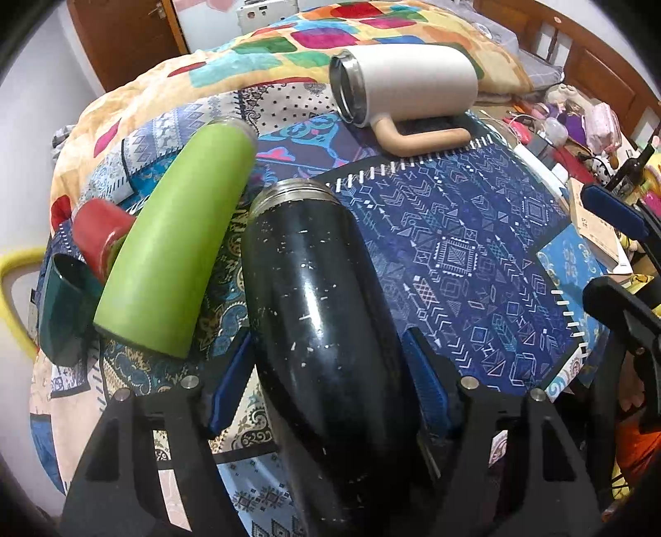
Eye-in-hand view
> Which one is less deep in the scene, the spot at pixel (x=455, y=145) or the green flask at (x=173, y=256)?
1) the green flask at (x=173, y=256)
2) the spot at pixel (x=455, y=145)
1
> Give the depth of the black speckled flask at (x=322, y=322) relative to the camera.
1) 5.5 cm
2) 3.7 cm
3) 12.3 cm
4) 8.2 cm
4
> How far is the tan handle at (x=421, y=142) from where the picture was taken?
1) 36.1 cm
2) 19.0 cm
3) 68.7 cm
2
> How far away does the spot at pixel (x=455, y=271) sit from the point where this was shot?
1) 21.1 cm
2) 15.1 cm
2
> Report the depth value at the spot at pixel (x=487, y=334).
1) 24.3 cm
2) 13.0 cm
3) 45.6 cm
2
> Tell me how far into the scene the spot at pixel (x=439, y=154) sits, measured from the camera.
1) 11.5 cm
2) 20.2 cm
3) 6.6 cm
2
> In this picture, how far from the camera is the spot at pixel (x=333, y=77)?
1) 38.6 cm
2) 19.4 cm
2
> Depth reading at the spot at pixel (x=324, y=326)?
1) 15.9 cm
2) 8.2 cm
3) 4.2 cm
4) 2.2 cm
2
